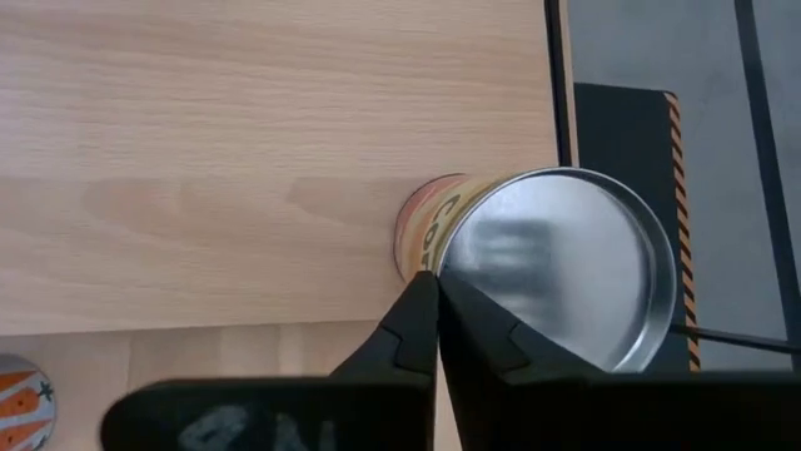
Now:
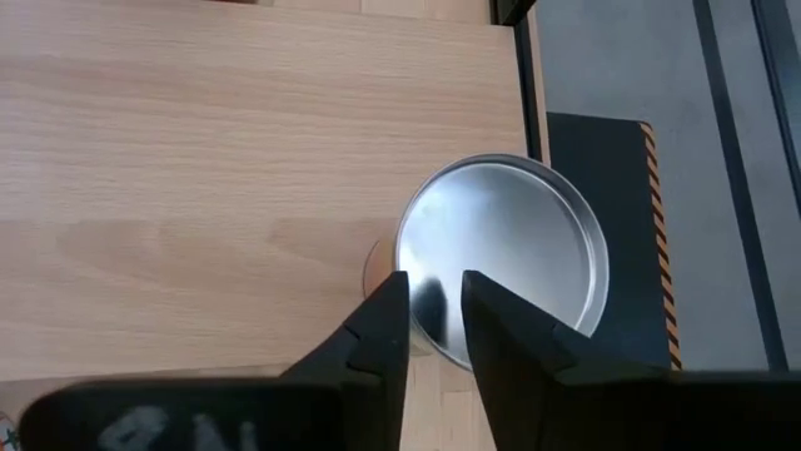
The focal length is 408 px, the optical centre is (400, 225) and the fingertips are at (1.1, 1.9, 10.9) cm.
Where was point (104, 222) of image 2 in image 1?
[125, 180]
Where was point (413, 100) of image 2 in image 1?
[436, 56]
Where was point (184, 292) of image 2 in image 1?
[207, 251]
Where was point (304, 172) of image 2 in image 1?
[324, 130]
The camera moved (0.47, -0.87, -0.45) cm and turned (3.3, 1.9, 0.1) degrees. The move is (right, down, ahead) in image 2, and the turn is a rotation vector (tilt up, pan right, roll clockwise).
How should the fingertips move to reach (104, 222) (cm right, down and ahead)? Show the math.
Match in image 1: (125, 180)
Lens distortion: small
Without the rotation = (125, 180) rotated by (-3.3, -1.9, -0.1) degrees = (106, 203)
Disparity in y = 203 - 222 = -19 px
Pixels from centre = 203 - 225 = -22 px
Depth = (focal length × move down - pixels from centre × move ahead) / disparity = (408 × (-0.87) - (-22) × (-0.45)) / (-19) = (-354.96 - 9.9) / (-19) = -364.86 / (-19) = 19.2 cm
Right of the camera ≈ -14.1 cm
Down from the camera ≈ -0.1 cm
From the fingertips = (right, down, depth) - fingertips = (-14.1, -0.1, 19.2) - (1.1, 1.9, 10.9) = (-15.2, -2.0, 8.3) cm
Between the fingers? no
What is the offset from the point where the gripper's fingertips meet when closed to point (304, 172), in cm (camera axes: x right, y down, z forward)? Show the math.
Match in image 1: (324, 130)
Lens distortion: small
Without the rotation = (324, 130) rotated by (-3.3, -1.9, -0.1) degrees = (311, 154)
Disparity in y = 154 - 172 = -18 px
Pixels from centre = 154 - 225 = -71 px
Depth = (focal length × move down - pixels from centre × move ahead) / disparity = (408 × (-0.87) - (-71) × (-0.45)) / (-18) = (-354.96 - 31.95) / (-18) = -386.91 / (-18) = 21.5 cm
Right of the camera = (x - centre x) × depth / focal length = (304 - 400) × 21.5 / 408 = -5.1 cm
Down from the camera = (y - centre y) × depth / focal length = (172 - 225) × 21.5 / 408 = -2.8 cm
From the fingertips = (right, down, depth) - fingertips = (-5.1, -2.8, 21.5) - (1.1, 1.9, 10.9) = (-6.2, -4.7, 10.6) cm
Between the fingers? no
